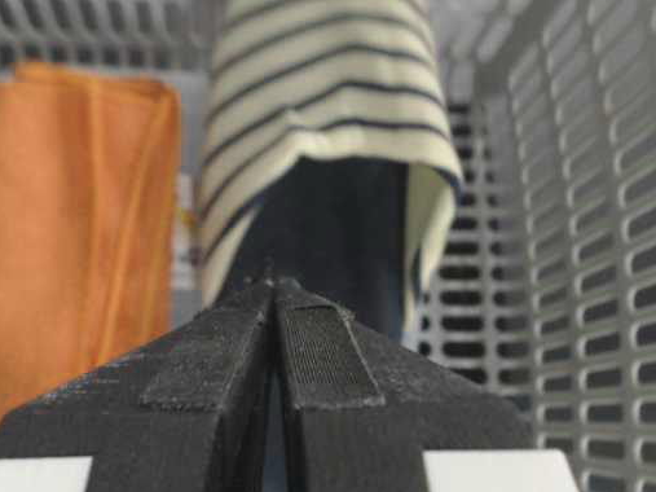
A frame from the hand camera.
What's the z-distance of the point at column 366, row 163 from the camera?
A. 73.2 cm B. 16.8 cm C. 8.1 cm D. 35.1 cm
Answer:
D
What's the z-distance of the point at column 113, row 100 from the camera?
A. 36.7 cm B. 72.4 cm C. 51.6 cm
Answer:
A
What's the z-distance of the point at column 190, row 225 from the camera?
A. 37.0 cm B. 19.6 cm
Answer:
A
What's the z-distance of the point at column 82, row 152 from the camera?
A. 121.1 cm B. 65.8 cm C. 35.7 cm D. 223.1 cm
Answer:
C
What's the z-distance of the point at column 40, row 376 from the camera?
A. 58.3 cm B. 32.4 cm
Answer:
B
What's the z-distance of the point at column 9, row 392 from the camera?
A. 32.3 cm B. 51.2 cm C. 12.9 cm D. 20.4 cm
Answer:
A
